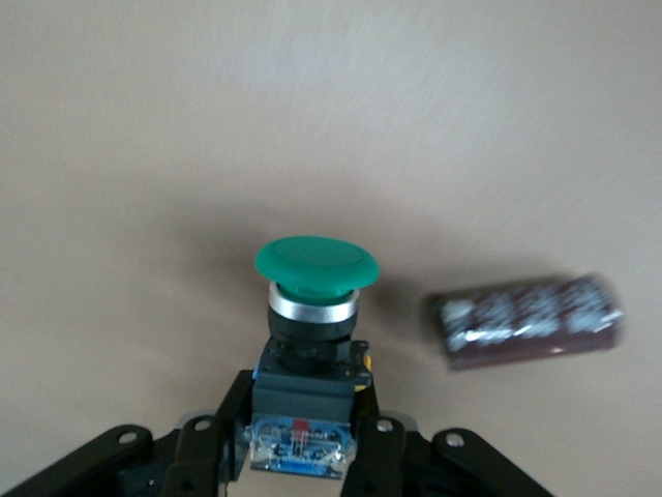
- Going by the picture, should the dark brown cylinder at (528, 319) be shifted left or right to make it less off-centre?
- Left.
- If you counted objects on each side of the photo's vertical midline, which side's count, left or right, would include the dark brown cylinder at (528, 319)?
- Right.
